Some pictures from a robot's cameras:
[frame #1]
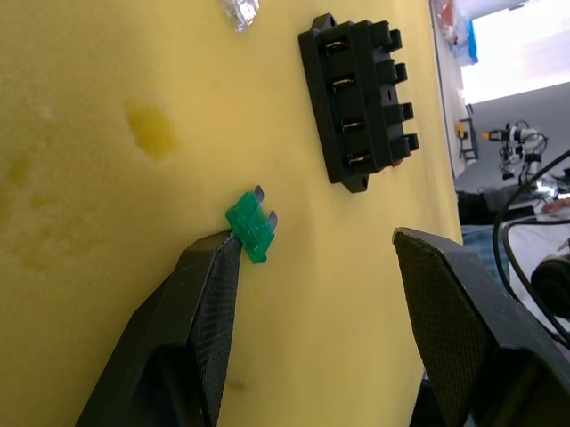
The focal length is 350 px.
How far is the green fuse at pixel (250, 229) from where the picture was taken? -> 9.3 cm
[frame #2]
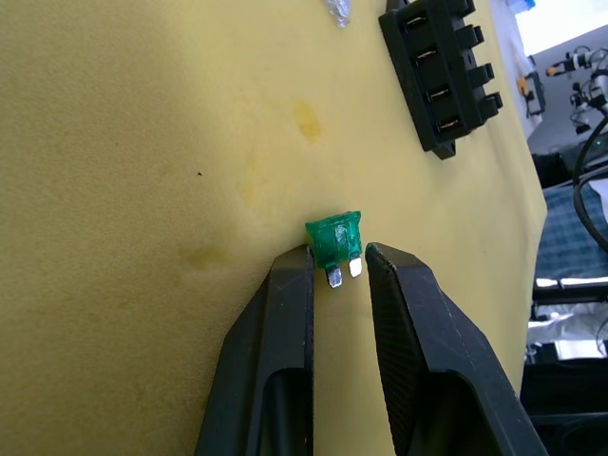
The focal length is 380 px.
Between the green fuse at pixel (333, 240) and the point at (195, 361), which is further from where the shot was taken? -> the green fuse at pixel (333, 240)
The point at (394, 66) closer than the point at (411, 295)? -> no
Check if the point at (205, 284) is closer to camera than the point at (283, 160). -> yes
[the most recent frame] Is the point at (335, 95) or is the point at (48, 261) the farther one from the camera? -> the point at (335, 95)
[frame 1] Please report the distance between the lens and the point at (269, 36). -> 12.6 cm
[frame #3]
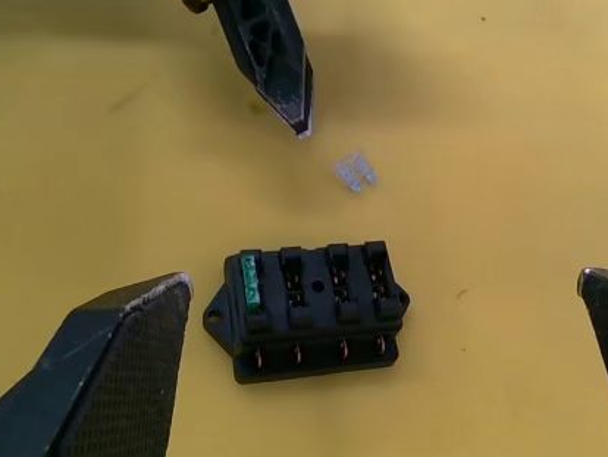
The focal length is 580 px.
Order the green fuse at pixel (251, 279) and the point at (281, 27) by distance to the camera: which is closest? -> the green fuse at pixel (251, 279)
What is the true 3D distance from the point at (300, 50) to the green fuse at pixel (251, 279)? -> 10.8 cm
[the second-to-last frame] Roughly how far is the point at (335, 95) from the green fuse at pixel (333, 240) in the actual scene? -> 5.7 cm
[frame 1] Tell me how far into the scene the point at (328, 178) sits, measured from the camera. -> 15.7 cm
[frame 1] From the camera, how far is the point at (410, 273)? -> 8.7 cm
